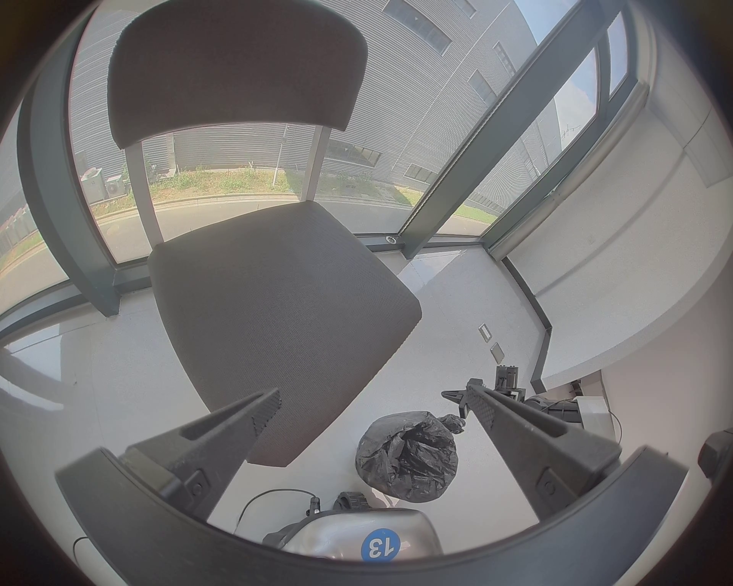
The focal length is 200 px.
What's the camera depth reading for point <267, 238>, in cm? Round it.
32 cm
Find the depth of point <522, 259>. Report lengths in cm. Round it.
199 cm
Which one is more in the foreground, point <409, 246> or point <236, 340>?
Point <236, 340>
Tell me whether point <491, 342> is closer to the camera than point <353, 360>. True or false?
False
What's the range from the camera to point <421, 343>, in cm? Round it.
92 cm
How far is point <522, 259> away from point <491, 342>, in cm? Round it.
149 cm
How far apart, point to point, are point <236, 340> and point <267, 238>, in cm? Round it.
19 cm
